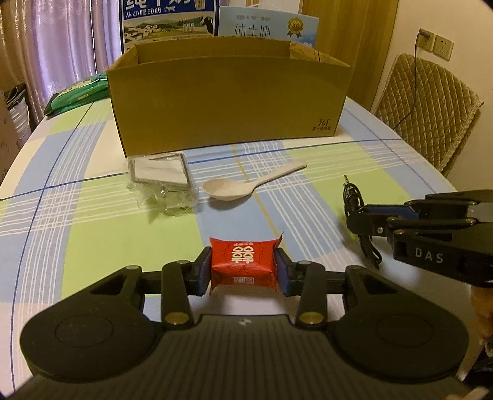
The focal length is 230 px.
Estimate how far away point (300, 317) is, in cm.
6.1
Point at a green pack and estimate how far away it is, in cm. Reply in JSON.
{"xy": [79, 91], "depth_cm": 39.1}
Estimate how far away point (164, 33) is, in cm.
39.1
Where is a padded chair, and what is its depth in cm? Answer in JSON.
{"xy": [427, 107], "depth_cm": 59.5}
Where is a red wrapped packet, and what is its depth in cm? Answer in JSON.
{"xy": [243, 270], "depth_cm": 13.0}
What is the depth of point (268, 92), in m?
0.275
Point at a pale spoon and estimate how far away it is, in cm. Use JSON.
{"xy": [234, 185], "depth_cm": 25.8}
